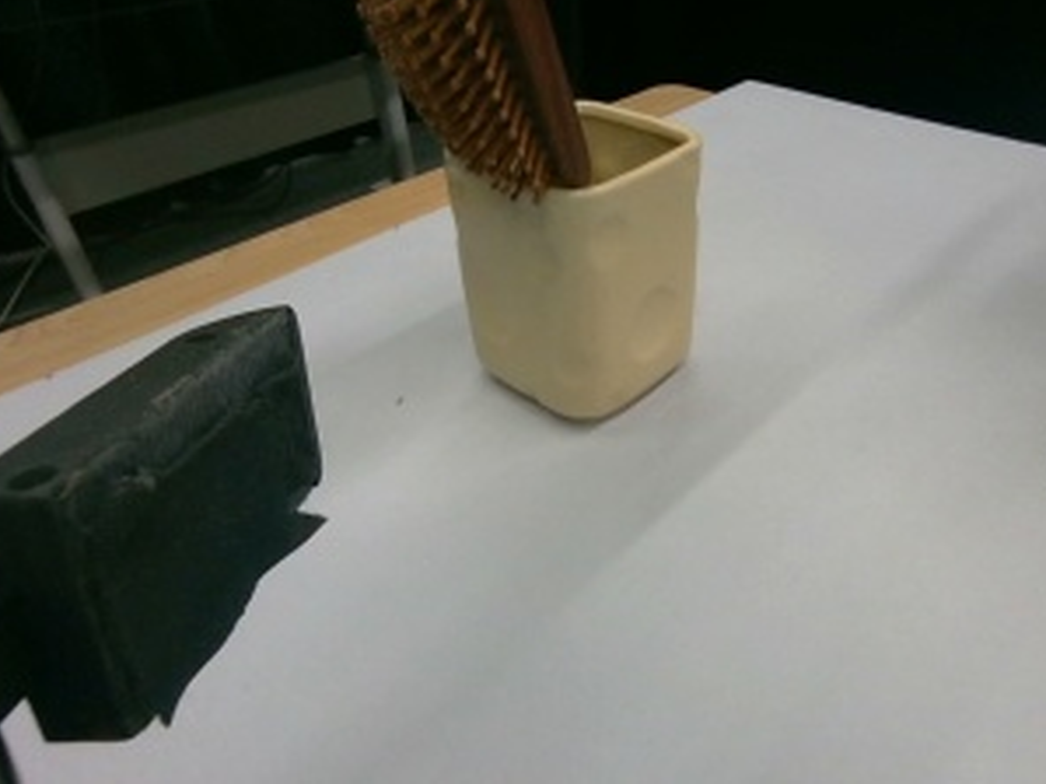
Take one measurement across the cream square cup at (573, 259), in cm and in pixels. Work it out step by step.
True size ~ 9.7 cm
Edge pixels: (459, 254), (693, 265)
Apparent size = sqrt((693 - 459)**2 + (265 - 254)**2) = 234 px
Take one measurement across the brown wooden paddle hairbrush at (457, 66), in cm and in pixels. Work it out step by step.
True size ~ 4.9 cm
Edge pixels: (404, 83), (554, 36)
Apparent size = sqrt((554 - 404)**2 + (83 - 36)**2) = 157 px
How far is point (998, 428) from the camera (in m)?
0.327
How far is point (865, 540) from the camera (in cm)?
27.9
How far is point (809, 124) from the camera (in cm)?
61.6
